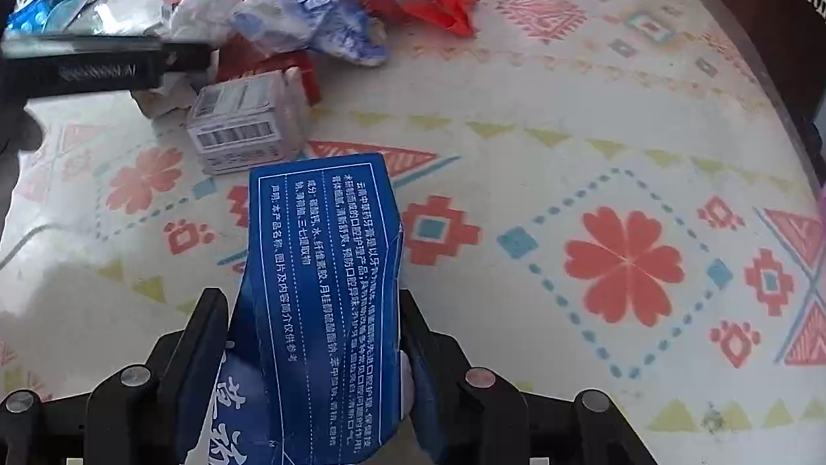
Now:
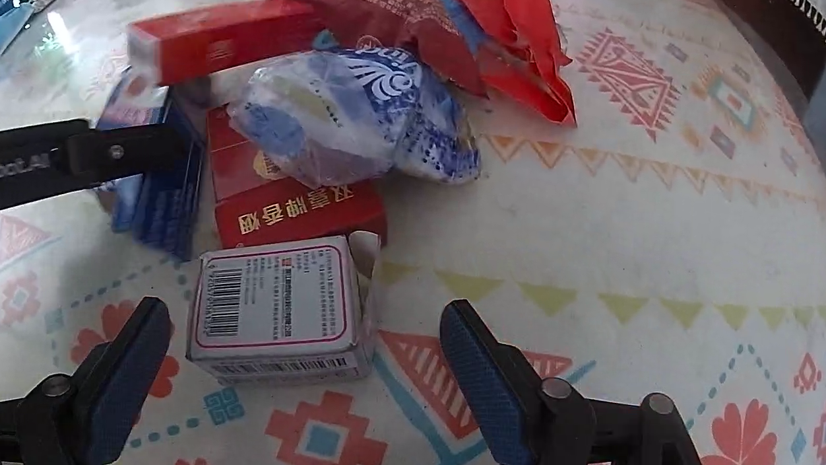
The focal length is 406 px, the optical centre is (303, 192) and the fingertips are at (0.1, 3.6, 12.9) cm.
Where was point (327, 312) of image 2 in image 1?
[262, 98]
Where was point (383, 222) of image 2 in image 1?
[315, 83]
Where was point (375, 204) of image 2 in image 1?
[307, 67]
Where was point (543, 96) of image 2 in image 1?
[444, 17]
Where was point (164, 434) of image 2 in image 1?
[163, 210]
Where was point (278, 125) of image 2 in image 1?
[249, 21]
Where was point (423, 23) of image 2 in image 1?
out of view
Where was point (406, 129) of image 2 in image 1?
[327, 25]
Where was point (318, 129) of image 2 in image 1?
[270, 21]
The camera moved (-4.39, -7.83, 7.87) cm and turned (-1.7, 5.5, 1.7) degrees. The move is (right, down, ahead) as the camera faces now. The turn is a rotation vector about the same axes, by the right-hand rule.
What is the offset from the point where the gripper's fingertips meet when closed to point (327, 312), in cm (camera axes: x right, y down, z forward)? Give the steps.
Same point in image 1: (262, 98)
Lens distortion: small
Corrected for the turn = (262, 98) rotated by (1.7, -5.5, -1.7) degrees = (219, 86)
Parallax in y = 86 − 312 = -226 px
Pixels from centre = 86 − 192 = -106 px
Depth = (focal length × move down − pixels from centre × move ahead) ÷ parallax = (406 × (-7.83) − (-106) × 7.87) ÷ (-226) = (-3178.98 − (-834.22)) ÷ (-226) = -2344.76 ÷ (-226) = 10.4 cm
Right of the camera = (x − centre x) × depth ÷ focal length = (327 − 303) × 10.4 ÷ 406 = 0.6 cm
Down from the camera = (y − centre y) × depth ÷ focal length = (312 − 192) × 10.4 ÷ 406 = 3.1 cm
Offset = (right, down, depth) − fingertips = (0.6, 3.1, 10.4) − (0.1, 3.6, 12.9) = (0.5, -0.5, -2.5) cm
Between the fingers? maybe
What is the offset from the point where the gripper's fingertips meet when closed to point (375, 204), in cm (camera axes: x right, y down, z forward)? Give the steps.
Same point in image 1: (307, 67)
Lens distortion: small
Corrected for the turn = (307, 67) rotated by (1.7, -5.5, -1.7) degrees = (264, 54)
Parallax in y = 54 − 204 = -150 px
Pixels from centre = 54 − 192 = -138 px
Depth = (focal length × move down − pixels from centre × move ahead) ÷ parallax = (406 × (-7.83) − (-138) × 7.87) ÷ (-150) = (-3178.98 − (-1086.06)) ÷ (-150) = -2092.92 ÷ (-150) = 14.0 cm
Right of the camera = (x − centre x) × depth ÷ focal length = (375 − 303) × 14.0 ÷ 406 = 2.5 cm
Down from the camera = (y − centre y) × depth ÷ focal length = (204 − 192) × 14.0 ÷ 406 = 0.4 cm
Offset = (right, down, depth) − fingertips = (2.5, 0.4, 14.0) − (0.1, 3.6, 12.9) = (2.4, -3.2, 1.1) cm
Between the fingers? no
